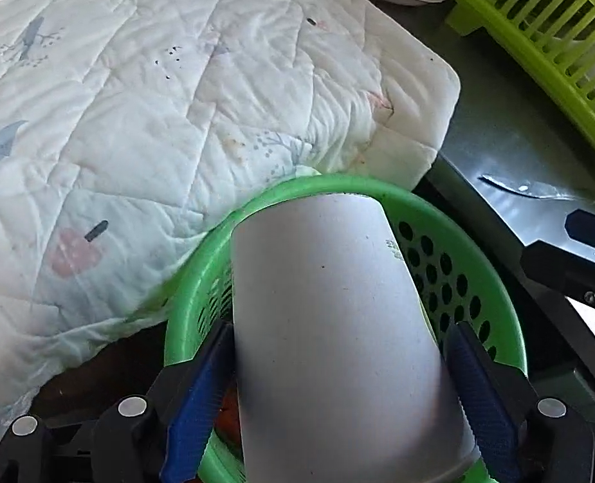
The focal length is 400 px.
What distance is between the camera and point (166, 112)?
8.59 inches

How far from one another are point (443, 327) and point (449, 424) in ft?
0.905

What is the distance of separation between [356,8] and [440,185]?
19.1cm

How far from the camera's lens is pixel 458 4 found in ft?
1.309

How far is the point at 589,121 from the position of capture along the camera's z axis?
0.346 metres

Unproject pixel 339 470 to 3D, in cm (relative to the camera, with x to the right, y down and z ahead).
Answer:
(0.9, 5.4, 8.2)

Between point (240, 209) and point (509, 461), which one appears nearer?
point (509, 461)

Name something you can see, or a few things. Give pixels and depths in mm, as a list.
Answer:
- white paper cup (338,358): 95 mm
- quilt (93,82): 211 mm

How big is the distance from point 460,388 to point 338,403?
0.114ft

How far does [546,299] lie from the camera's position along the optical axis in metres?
0.296

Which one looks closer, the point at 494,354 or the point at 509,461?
the point at 509,461

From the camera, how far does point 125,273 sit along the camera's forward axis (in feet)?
0.615

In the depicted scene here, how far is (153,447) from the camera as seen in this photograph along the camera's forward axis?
72 millimetres

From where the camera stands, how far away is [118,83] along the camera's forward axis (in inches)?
8.50

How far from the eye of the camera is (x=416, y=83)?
290mm

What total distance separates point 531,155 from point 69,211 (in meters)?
0.402

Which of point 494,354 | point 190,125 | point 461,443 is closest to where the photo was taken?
point 461,443

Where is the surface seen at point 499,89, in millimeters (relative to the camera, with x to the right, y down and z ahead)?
(230, -177, 392)
